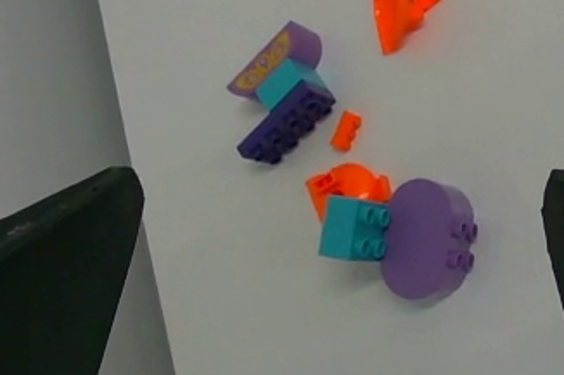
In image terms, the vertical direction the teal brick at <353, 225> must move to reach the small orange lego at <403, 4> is up.
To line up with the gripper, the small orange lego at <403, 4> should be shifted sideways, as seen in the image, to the left.
